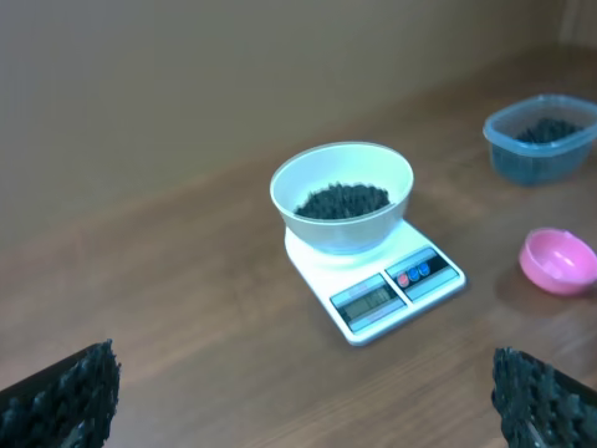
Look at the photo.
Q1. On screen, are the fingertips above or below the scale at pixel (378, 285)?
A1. Below

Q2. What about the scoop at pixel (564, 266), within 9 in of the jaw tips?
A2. No

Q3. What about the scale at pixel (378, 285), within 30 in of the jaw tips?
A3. Yes

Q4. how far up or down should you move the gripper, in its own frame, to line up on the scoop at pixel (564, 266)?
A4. Down 6.4 in

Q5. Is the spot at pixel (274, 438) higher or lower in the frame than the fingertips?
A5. Lower

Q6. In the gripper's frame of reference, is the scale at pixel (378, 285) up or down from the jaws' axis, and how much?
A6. Down 7.3 in

